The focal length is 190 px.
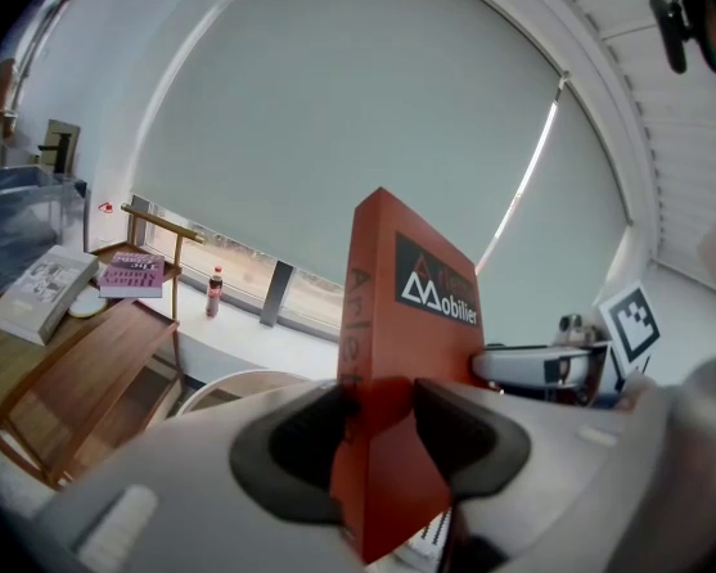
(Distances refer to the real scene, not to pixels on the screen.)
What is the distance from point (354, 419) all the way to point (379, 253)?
0.10 m

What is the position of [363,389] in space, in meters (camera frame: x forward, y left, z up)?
(0.104, -0.002, -0.060)

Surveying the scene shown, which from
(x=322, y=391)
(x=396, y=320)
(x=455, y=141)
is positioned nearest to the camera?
(x=322, y=391)

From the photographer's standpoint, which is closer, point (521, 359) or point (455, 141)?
point (521, 359)

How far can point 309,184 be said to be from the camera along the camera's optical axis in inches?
26.61

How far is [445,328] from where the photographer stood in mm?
139

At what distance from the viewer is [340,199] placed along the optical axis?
70.7 centimetres

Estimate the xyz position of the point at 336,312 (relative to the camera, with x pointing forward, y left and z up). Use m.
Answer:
(1.115, 0.127, -0.153)

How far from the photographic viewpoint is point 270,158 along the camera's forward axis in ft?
2.05

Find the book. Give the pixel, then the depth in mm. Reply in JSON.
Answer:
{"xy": [404, 321], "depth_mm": 120}

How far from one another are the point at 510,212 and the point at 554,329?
1289mm

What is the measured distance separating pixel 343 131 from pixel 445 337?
0.79m

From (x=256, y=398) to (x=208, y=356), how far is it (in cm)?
85.4

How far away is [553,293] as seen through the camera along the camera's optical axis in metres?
1.01

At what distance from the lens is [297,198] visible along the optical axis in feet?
2.27

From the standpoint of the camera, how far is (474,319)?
176 mm

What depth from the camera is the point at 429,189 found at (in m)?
0.71

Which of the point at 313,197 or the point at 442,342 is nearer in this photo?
the point at 442,342
